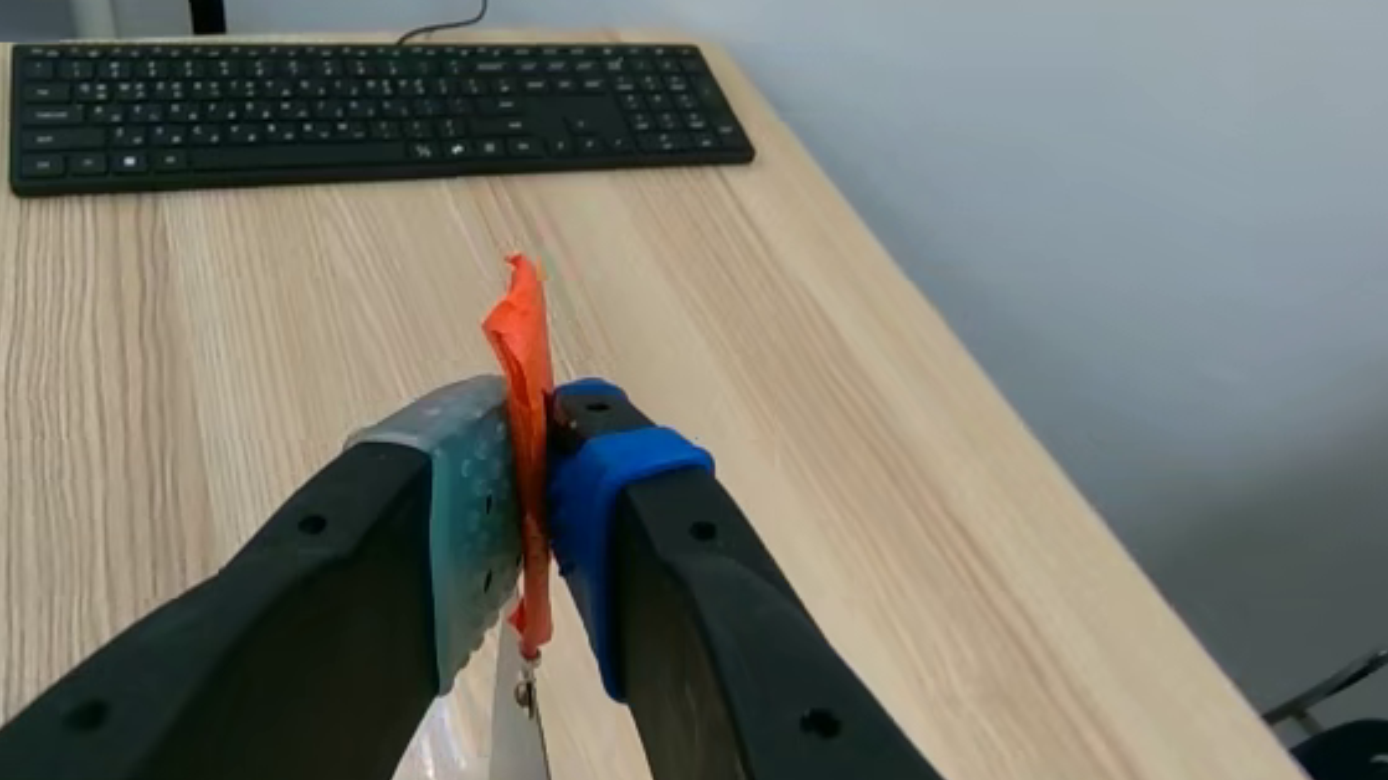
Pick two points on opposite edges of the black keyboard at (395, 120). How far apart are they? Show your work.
Real span ≈ 40.9 cm
Edge pixels: (11, 120), (736, 120)
Span in pixels = 736 - 11 = 725 px
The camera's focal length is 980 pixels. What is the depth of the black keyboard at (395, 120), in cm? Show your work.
Distance = focal length · real span / span in pixels = 980 · 40.9 / 725 = 55.3 cm
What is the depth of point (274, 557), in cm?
8.2
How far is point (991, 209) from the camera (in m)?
0.728
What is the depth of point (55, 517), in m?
0.369
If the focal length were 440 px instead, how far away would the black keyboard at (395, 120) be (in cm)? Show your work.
Distance = focal length · real span / span in pixels = 440 · 40.9 / 725 = 24.8 cm
